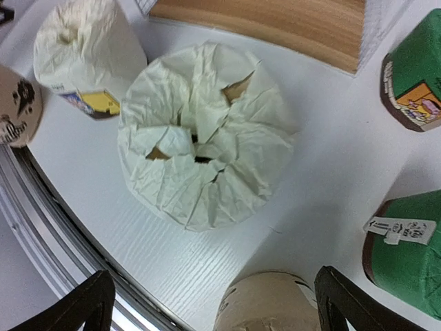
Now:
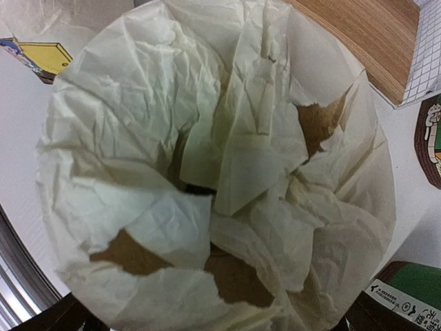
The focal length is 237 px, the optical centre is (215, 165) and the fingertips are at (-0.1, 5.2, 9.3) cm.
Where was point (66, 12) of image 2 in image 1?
[107, 71]
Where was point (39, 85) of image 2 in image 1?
[93, 121]
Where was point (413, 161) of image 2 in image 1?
[384, 113]
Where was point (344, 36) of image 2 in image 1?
[295, 36]
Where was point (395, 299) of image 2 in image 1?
[387, 225]
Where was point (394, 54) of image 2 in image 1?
[343, 35]
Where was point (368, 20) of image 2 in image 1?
[316, 16]
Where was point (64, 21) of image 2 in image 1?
[107, 76]
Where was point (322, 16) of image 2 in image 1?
[276, 27]
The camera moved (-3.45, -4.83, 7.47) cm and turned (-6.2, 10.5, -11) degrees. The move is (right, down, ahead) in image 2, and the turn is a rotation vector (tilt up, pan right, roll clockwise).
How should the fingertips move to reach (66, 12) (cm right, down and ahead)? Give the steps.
In image 1: (107, 71)
Lens distortion: too large to triangulate
Estimated depth ≈ 9.4 cm
Right of the camera ≈ -8.3 cm
Down from the camera ≈ -8.5 cm
Offset = (right, down, depth) - fingertips = (-8.3, -8.5, 9.4) - (-0.1, 5.2, 9.3) = (-8.2, -13.7, 0.1) cm
Between the fingers? no
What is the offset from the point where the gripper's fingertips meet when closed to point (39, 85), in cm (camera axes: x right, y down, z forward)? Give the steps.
In image 1: (93, 121)
Lens distortion: too large to triangulate
Estimated depth ≈ 16.7 cm
Right of the camera ≈ -16.1 cm
Down from the camera ≈ -7.4 cm
Offset = (right, down, depth) - fingertips = (-16.1, -7.4, 16.7) - (-0.1, 5.2, 9.3) = (-16.0, -12.6, 7.4) cm
Between the fingers? no
